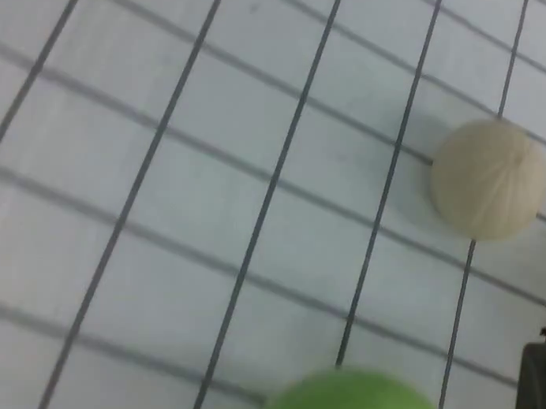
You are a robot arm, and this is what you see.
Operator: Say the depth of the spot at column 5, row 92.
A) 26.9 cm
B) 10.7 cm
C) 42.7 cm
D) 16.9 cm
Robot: A) 26.9 cm
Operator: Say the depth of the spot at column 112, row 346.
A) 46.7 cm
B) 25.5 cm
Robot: B) 25.5 cm
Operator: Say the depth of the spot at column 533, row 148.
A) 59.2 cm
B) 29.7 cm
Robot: B) 29.7 cm
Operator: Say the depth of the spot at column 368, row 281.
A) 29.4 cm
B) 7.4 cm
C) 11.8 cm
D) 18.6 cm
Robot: A) 29.4 cm
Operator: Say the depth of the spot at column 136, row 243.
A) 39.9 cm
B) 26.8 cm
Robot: B) 26.8 cm
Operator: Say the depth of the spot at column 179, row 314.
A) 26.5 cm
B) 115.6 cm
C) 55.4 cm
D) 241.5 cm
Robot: A) 26.5 cm
